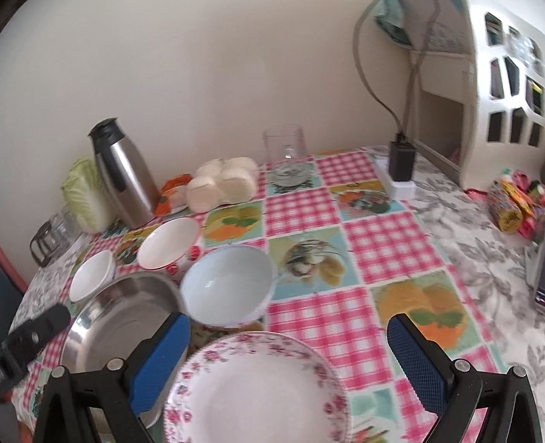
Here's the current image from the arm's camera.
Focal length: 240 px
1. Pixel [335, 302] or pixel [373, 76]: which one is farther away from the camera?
Pixel [373, 76]
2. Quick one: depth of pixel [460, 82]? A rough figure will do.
321mm
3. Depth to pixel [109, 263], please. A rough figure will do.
351mm
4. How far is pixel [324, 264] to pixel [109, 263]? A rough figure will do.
368mm
